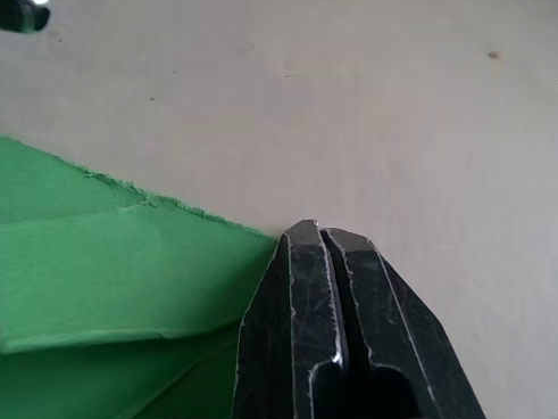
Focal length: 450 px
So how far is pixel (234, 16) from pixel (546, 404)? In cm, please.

13.7

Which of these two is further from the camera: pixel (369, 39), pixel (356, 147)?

pixel (369, 39)

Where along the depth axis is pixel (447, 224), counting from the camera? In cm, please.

11.1

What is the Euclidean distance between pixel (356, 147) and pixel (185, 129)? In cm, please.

4.7

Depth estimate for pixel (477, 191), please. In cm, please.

11.7

